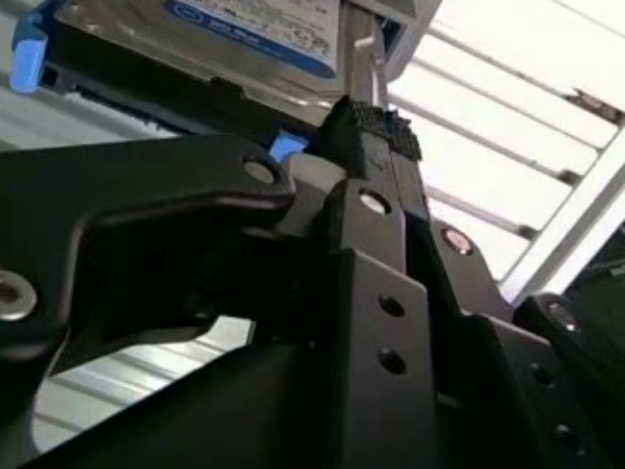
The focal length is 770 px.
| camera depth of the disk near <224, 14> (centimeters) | 24.6 |
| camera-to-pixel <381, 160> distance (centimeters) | 14.3 |
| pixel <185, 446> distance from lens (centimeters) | 7.2 |
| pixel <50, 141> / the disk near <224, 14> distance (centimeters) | 19.6 |
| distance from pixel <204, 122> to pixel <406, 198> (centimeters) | 10.0 |
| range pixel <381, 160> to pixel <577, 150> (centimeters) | 28.2 |
